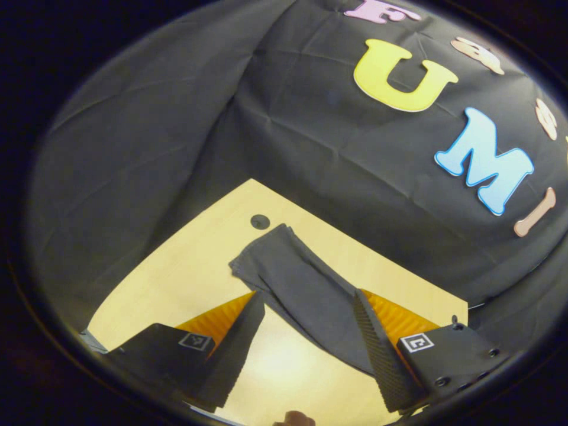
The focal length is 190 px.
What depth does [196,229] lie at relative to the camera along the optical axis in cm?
52.8

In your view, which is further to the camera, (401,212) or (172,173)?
(172,173)

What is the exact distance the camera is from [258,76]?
67.9cm

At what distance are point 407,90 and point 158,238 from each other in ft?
5.732

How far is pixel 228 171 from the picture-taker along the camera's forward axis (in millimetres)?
1166

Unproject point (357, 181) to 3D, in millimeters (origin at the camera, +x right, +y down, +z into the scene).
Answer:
(291, -144, 710)

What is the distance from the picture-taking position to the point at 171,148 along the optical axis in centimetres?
89.0

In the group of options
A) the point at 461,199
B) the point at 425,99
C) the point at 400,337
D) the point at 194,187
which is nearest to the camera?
the point at 400,337

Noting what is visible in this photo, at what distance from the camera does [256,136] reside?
2.886 ft

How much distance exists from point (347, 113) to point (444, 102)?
1.237 ft

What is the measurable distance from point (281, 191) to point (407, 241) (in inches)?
27.05

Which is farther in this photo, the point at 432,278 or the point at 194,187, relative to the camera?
the point at 194,187

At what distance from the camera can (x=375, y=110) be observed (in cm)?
52.1

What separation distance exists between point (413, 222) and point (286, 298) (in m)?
0.617

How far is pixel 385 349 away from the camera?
0.187ft

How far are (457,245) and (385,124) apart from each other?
27.01 inches

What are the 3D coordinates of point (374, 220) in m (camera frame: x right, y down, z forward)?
(0.391, 0.036, 0.756)

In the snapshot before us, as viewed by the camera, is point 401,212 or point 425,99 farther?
point 401,212

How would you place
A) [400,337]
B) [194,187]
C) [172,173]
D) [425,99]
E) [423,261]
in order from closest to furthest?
[400,337], [425,99], [423,261], [172,173], [194,187]

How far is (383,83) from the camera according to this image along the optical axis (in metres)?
0.438

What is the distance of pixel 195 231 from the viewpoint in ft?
1.717

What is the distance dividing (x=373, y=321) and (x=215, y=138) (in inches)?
50.04

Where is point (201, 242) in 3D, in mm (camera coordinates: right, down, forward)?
(-239, 93, 502)
